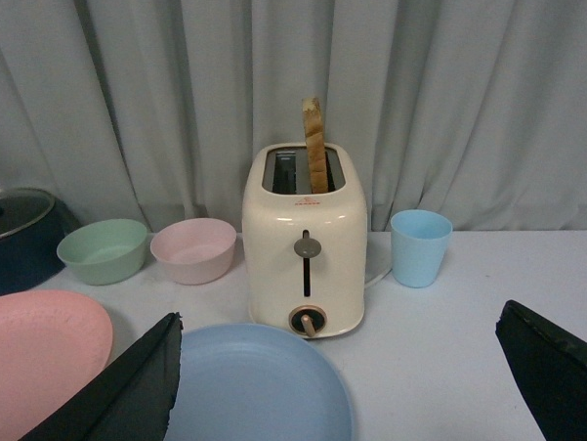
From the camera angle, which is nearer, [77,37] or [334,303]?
[334,303]

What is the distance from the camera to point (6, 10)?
447 mm

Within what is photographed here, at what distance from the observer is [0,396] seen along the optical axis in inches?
14.84

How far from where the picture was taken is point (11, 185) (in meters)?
0.594

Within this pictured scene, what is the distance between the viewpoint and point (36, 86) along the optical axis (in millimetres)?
493

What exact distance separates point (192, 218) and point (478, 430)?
0.456m

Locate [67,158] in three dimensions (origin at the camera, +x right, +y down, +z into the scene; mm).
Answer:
(-321, -88, 550)

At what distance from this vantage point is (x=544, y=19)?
45.7 cm

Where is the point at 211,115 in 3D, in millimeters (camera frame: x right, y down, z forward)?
(-107, -137, 510)

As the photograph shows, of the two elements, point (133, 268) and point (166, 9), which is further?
point (133, 268)

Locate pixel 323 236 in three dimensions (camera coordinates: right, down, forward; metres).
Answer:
(0.028, 0.015, 0.364)

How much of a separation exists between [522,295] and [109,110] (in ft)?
1.983

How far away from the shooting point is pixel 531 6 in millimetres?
446

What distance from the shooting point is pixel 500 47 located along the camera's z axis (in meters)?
0.467

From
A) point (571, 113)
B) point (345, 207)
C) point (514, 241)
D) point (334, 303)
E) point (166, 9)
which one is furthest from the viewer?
point (514, 241)

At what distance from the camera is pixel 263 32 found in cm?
45.8

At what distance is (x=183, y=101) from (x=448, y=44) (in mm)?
338

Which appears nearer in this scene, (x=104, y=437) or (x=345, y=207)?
(x=104, y=437)

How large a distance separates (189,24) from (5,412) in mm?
448

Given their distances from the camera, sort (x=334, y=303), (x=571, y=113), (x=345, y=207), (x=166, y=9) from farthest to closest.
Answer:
(x=571, y=113)
(x=166, y=9)
(x=334, y=303)
(x=345, y=207)

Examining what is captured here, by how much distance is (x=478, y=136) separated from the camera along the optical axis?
1.742 feet

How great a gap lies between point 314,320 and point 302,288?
41mm

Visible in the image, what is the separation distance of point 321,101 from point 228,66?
126mm
